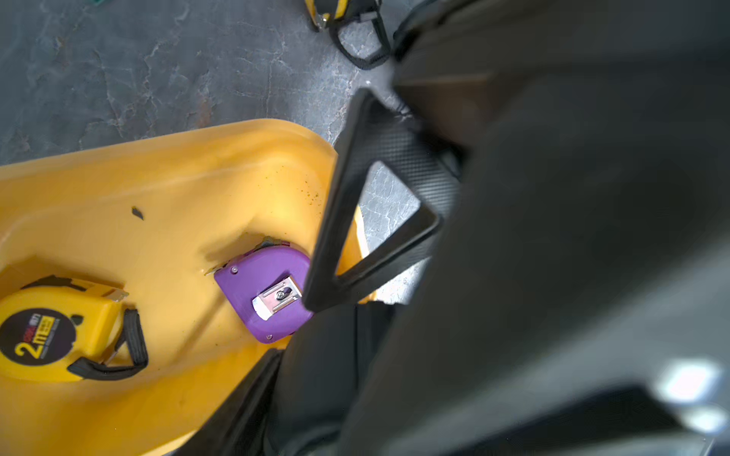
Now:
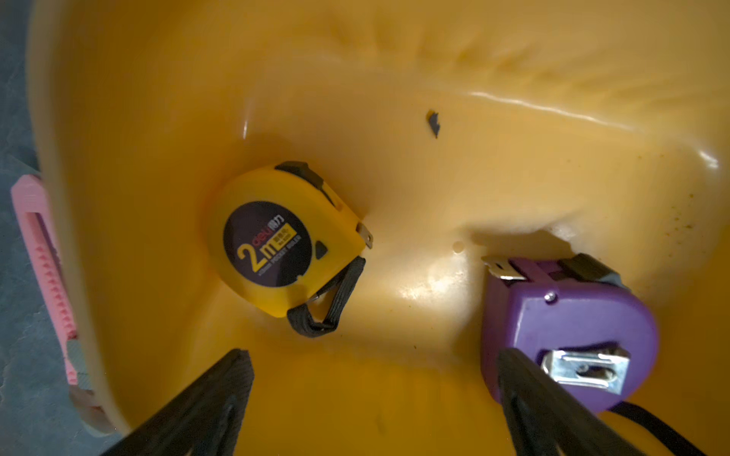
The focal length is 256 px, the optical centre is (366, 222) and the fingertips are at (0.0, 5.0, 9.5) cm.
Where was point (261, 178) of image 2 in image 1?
[12, 299]
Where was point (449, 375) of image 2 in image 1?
[244, 347]
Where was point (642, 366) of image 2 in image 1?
[303, 274]
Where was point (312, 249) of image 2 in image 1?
[72, 322]
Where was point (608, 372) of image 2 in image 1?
[293, 289]
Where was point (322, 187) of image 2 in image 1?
[70, 282]
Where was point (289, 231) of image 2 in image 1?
[48, 319]
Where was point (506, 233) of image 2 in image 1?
[225, 245]
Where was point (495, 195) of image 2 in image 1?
[202, 230]
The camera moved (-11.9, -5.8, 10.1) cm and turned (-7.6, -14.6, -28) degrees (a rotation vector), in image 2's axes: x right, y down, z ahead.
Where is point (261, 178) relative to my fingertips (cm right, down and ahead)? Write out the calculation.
Match in image 1: (12, 299)
Lens distortion: small
Corrected for the turn = (12, 299) rotated by (7.6, 14.6, 28) degrees = (162, 131)
Disparity in x = 162 − 261 = -99 px
Pixels from centre = 162 − 366 = -204 px
Depth = (focal length × move right − pixels from centre × move ahead) ÷ disparity = (256 × (-11.9) − (-204) × 10.1) ÷ (-99) = (-3046.4 − (-2060.4)) ÷ (-99) = -986 ÷ (-99) = 10.0 cm
Right of the camera = (x − centre x) × depth ÷ focal length = (261 − 366) × 10.0 ÷ 256 = -4.1 cm
Down from the camera = (y − centre y) × depth ÷ focal length = (178 − 222) × 10.0 ÷ 256 = -1.7 cm
Offset = (right, down, depth) − fingertips = (-4.1, -1.7, 10.0) − (0.0, 5.0, 9.5) = (-4.1, -6.7, 0.5) cm
Would the fingertips close on that exact spot? no
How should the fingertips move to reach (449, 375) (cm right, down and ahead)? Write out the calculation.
Match in image 1: (244, 347)
Lens distortion: small
Corrected for the turn = (244, 347) rotated by (7.6, 14.6, 28) degrees = (288, 252)
Disparity in x = 288 − 449 = -161 px
Pixels from centre = 288 − 366 = -78 px
Depth = (focal length × move right − pixels from centre × move ahead) ÷ disparity = (256 × (-11.9) − (-78) × 10.1) ÷ (-161) = (-3046.4 − (-787.8)) ÷ (-161) = -2258.6 ÷ (-161) = 14.0 cm
Right of the camera ≈ 4.6 cm
Down from the camera ≈ 7.9 cm
Offset = (right, down, depth) − fingertips = (4.6, 7.9, 14.0) − (0.0, 5.0, 9.5) = (4.6, 2.9, 4.5) cm
Would the fingertips close on that exact spot? no
